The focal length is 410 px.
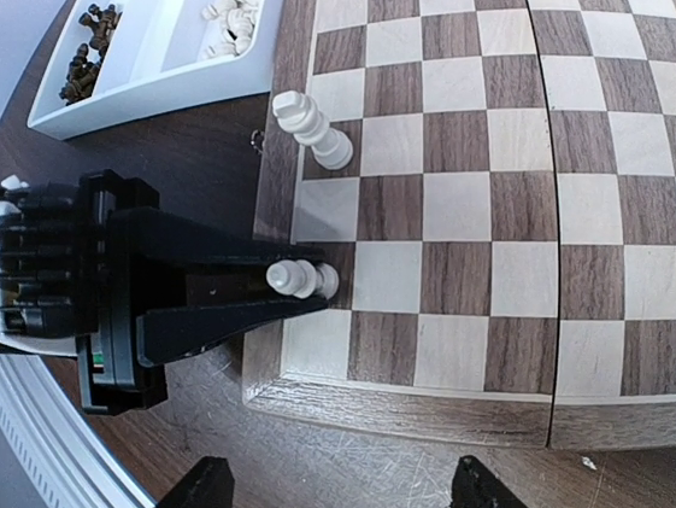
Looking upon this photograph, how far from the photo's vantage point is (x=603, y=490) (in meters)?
0.143

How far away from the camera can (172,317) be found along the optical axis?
0.465 ft

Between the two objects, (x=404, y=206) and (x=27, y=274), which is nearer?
(x=27, y=274)

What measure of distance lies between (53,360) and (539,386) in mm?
358

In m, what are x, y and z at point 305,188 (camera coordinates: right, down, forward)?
(-0.016, -0.031, 0.196)

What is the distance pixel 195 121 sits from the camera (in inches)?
10.45

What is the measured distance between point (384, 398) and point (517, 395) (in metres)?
0.056

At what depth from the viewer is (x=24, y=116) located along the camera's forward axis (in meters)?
0.392

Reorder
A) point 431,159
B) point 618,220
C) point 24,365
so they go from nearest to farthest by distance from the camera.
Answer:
point 618,220 < point 431,159 < point 24,365

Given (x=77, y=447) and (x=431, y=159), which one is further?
(x=77, y=447)

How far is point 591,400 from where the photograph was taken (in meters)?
0.135

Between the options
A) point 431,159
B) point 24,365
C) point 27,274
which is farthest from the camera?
point 24,365

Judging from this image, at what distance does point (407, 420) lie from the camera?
16.0 cm

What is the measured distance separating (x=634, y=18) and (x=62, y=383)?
0.467 metres

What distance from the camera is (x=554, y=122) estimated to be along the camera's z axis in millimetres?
158

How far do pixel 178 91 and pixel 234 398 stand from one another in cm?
20.0

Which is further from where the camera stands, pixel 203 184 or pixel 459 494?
pixel 203 184

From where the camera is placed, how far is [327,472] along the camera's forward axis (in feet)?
0.631

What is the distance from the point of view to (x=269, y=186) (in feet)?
0.671

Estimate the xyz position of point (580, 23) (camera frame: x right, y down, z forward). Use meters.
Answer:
(0.122, -0.116, 0.159)

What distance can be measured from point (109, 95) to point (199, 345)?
0.720ft

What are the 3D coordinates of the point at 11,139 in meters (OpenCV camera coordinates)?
(-0.419, -0.150, 0.395)

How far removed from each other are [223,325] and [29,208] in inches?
3.59
